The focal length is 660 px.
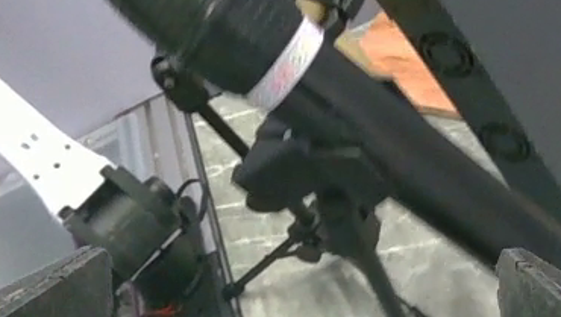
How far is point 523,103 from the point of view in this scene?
1.364 feet

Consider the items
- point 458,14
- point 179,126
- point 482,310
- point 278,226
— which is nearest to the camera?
point 458,14

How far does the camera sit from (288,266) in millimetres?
620

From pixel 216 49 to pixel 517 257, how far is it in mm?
121

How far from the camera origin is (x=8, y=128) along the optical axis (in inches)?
21.85

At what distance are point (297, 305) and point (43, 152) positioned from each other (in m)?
0.253

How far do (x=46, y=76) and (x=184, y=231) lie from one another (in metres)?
0.294

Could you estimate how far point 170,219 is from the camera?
55.9 centimetres

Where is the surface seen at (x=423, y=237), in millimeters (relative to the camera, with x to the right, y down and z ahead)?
(130, 71, 583)

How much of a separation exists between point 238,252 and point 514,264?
535mm

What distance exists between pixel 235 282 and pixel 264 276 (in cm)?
2.9

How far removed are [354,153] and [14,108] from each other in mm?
412

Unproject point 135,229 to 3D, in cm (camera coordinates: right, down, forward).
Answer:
(-11.7, 5.8, 54.4)

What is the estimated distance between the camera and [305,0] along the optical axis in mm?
340

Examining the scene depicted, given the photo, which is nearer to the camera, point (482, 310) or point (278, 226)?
point (482, 310)

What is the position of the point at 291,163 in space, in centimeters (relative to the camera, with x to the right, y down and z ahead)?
(0.5, 0.2, 26.2)

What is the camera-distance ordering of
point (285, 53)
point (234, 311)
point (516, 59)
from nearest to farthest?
point (285, 53) < point (516, 59) < point (234, 311)

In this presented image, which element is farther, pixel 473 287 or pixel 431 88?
pixel 431 88

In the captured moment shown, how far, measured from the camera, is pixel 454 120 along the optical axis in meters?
0.657

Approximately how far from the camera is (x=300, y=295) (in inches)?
23.42

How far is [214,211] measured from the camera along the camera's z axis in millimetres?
702

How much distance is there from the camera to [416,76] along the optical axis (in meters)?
0.699

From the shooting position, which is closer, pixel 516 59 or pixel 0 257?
pixel 516 59
